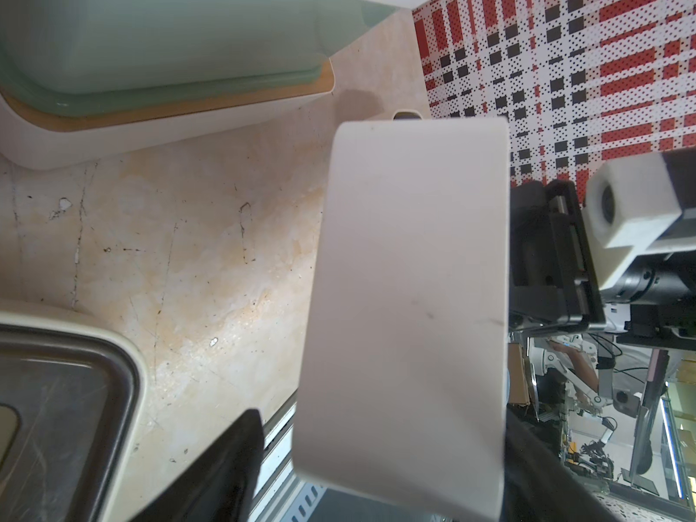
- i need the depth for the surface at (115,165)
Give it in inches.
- about 9.2 inches
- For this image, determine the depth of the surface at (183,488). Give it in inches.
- about 2.6 inches
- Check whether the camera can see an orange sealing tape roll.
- no
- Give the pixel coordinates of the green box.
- (153,45)
